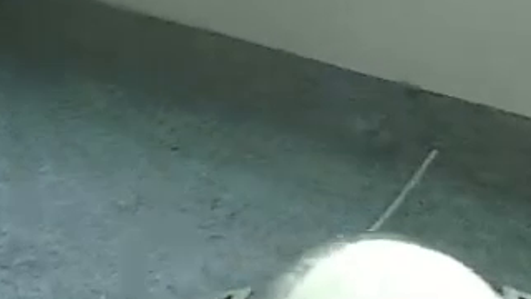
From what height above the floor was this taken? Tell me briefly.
The camera is at 11.2 in.

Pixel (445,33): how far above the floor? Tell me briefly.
Its height is 1.5 in.

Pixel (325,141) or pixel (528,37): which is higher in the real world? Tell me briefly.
It's pixel (528,37).

